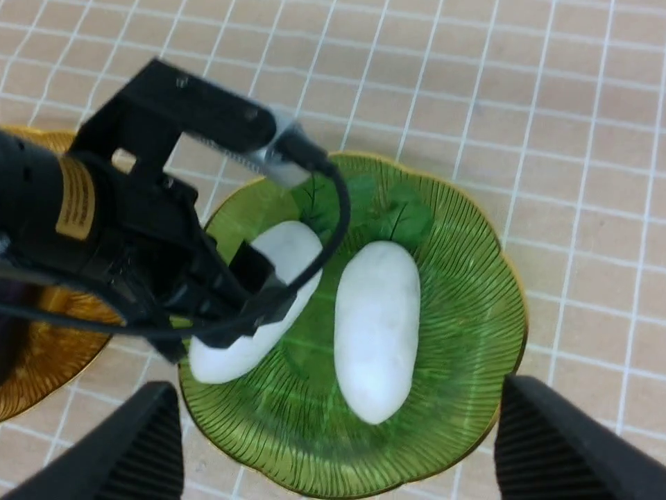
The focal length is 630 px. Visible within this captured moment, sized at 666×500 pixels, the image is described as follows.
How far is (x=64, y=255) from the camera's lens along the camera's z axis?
0.781ft

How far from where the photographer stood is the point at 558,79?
21.30 inches

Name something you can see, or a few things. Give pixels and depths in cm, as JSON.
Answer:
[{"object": "green plate", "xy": [468, 278], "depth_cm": 46.8}]

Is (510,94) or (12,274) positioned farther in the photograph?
(510,94)

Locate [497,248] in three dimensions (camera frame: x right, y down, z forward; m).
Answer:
(0.117, -0.001, 0.449)

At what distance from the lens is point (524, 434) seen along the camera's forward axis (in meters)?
0.103

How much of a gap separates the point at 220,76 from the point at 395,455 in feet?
1.202

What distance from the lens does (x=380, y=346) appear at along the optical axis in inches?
16.54

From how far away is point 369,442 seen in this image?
440 millimetres

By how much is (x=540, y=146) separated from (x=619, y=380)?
193mm

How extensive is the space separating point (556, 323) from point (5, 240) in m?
0.376

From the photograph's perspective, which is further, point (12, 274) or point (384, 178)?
point (384, 178)

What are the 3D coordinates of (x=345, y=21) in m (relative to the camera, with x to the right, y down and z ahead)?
(0.012, -0.211, 0.588)

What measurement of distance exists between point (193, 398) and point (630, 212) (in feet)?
1.162

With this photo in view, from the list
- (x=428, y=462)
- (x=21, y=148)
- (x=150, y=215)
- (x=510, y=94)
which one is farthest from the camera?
(x=510, y=94)

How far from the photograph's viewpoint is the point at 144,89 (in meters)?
0.296

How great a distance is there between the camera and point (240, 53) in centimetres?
58.7

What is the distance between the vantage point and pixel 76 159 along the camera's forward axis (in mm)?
262
